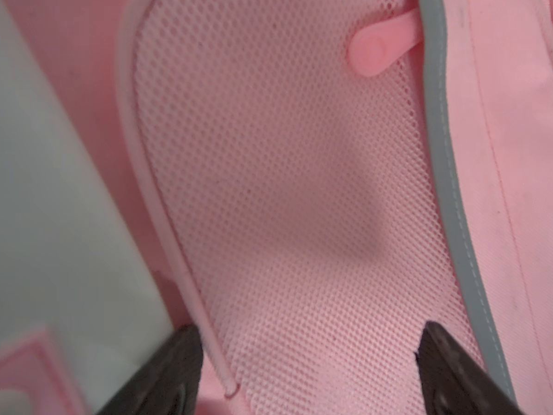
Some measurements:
How far left or right of the fingertips is the pink backpack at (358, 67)? Tell me briefly.
=> I'd say 1.6 cm to the right.
Gripper-frame vertical error to the pink backpack? Tell me briefly.
=> 6.8 cm up in the tool frame.
After going 7 cm forward, am I still short of the pink backpack? (yes/no)
=> No.
